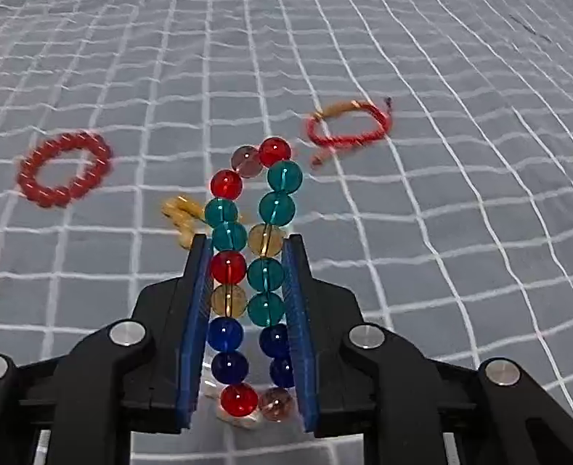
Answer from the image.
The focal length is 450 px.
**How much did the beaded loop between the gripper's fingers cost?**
Can't tell from the photo.

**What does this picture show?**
A black gripper with blue pads is around a loop of colourful beads, with a few other small items lying on a grey checked surface.

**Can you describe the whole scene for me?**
A two-fingered black gripper with blue inner pads reaches in from the bottom, around a loop of red, teal, amber and dark blue beads. Behind it, a red beaded ring lies to the left, a small yellowish object in the middle and a red cord bracelet to the right. Everything rests on a grey surface crossed by a grid of pale lines.

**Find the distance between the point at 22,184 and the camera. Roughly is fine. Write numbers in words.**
Twenty-nine centimetres

